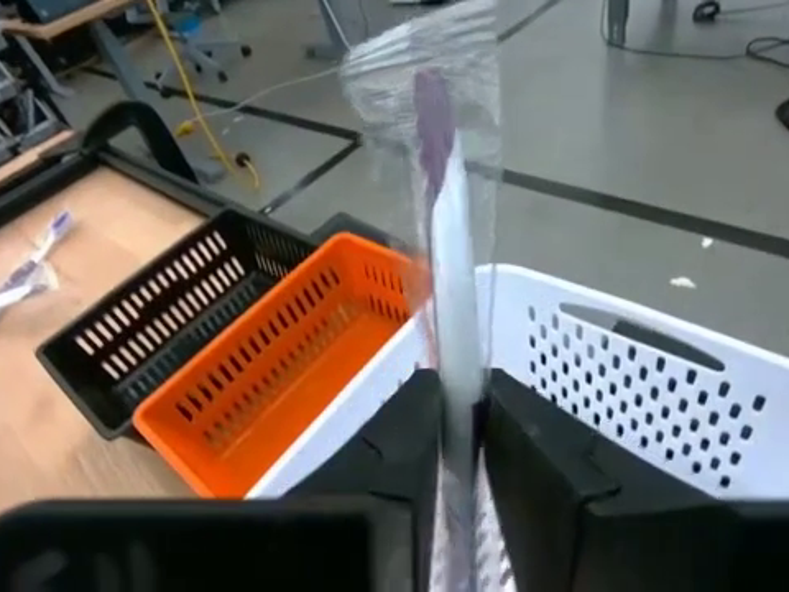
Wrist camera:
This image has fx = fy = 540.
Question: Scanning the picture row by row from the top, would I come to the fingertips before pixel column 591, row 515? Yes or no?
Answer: Yes

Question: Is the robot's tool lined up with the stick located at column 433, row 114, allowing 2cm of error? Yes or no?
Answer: No

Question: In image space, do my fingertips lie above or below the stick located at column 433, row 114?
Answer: Below

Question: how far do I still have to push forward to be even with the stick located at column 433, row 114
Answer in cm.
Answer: 1.2cm

